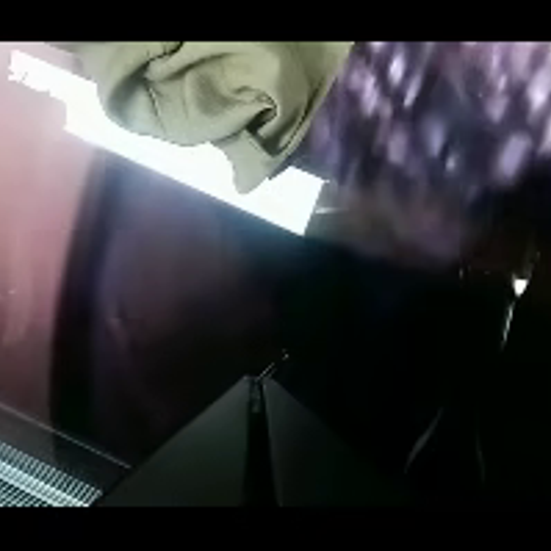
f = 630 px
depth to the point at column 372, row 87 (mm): 301
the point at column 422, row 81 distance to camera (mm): 295
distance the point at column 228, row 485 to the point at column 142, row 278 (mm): 256
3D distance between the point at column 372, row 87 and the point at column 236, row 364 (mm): 158
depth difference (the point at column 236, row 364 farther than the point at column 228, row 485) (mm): 240
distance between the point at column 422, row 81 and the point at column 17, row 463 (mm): 332
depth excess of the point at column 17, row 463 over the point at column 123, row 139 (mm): 63
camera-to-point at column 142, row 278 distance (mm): 352
